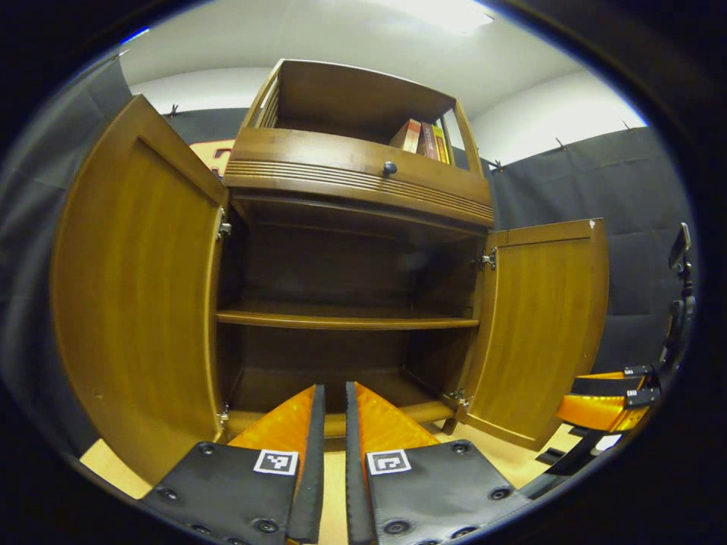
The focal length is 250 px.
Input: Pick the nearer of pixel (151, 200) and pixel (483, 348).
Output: Pixel (151, 200).
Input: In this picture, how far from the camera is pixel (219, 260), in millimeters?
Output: Roughly 347 mm.
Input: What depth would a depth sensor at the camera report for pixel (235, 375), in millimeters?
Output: Roughly 530 mm.
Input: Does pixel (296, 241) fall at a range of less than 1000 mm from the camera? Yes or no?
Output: Yes.
